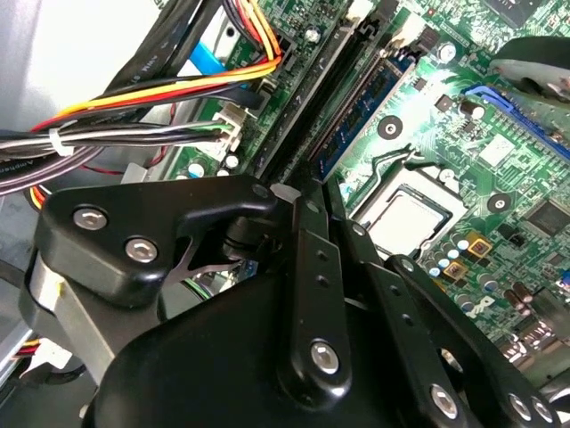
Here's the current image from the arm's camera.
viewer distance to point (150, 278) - 7.1 cm
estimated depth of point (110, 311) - 7.1 cm
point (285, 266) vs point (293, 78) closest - Point (285, 266)
